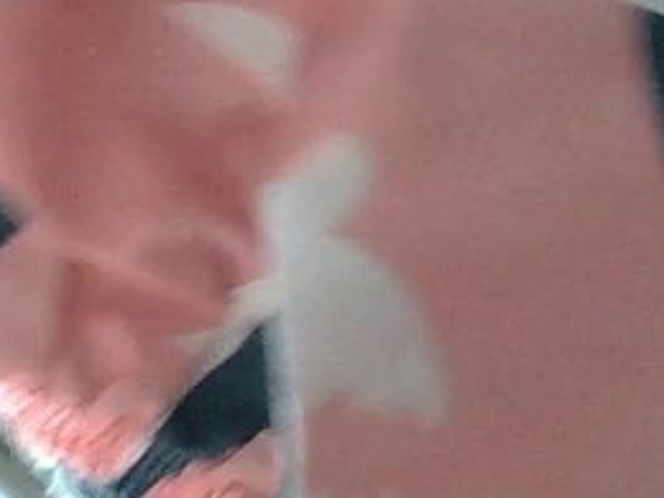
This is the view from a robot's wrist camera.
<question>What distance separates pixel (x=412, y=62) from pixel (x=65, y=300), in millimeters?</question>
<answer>61 mm</answer>
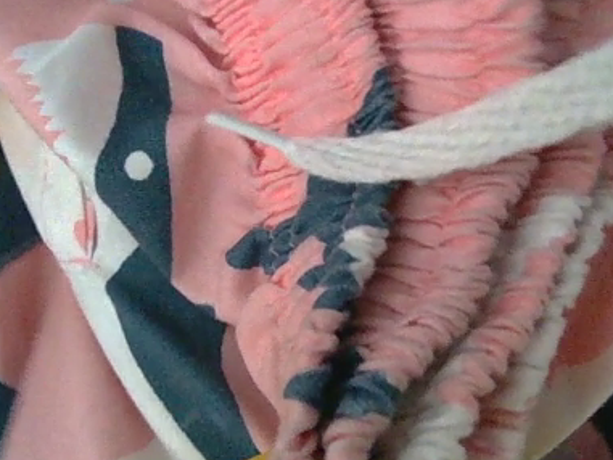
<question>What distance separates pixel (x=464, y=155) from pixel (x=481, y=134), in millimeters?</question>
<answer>3 mm</answer>
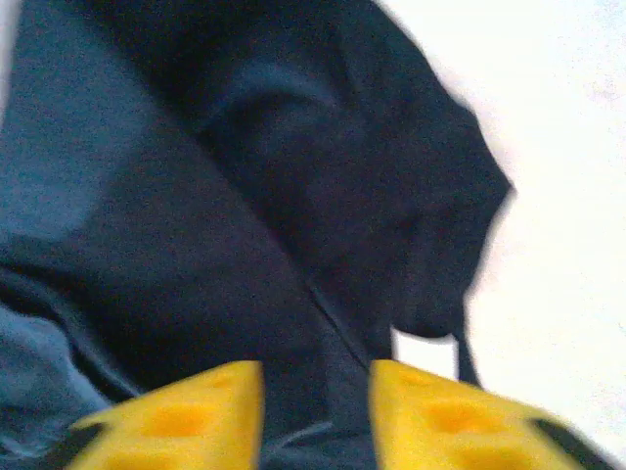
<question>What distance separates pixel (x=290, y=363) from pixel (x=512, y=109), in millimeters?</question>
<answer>138 mm</answer>
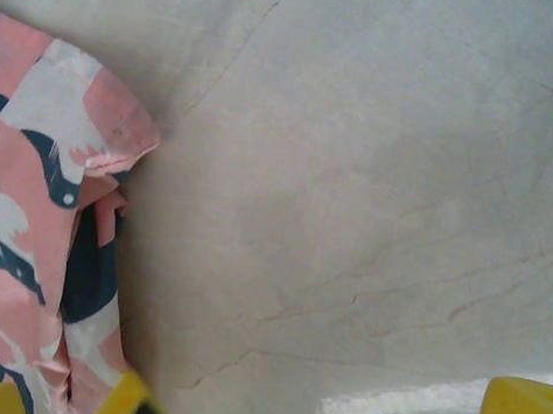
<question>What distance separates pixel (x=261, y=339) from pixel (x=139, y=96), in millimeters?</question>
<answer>124 mm</answer>
